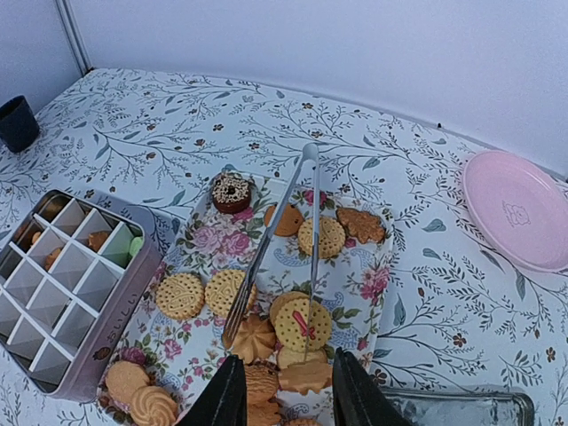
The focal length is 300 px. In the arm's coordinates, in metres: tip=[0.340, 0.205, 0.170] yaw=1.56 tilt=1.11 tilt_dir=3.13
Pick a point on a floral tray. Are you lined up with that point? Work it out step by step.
Floral tray: at (182, 354)
Spot straight below the gripper: (291, 394)
Error right in the picture ~ -0.095 m
Error up in the picture ~ 0.033 m
Picture right, in the arm's axes = (cos(yaw), sin(yaw)) = (cos(1.56), sin(1.56)) = (0.011, 1.000)
Picture up, in the arm's axes = (-sin(yaw), cos(yaw)) = (-1.000, 0.011)
Move = error right * picture right + error up * picture up = -0.095 * (0.011, 1.000) + 0.033 * (-1.000, 0.011) = (-0.034, -0.095) m
Goal = tip + move = (0.340, 0.205) + (-0.034, -0.095) = (0.306, 0.110) m
Length of the move = sqrt((-0.034)**2 + (-0.095)**2) = 0.101 m
Lined up (within 0.02 m)? 0.101 >= 0.02, so no
